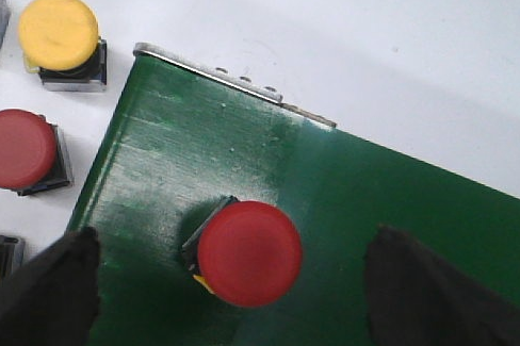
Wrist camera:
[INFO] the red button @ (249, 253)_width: 3.9 cm
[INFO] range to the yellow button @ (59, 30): 25.5 cm
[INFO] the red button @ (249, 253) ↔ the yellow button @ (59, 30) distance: 14.7 cm
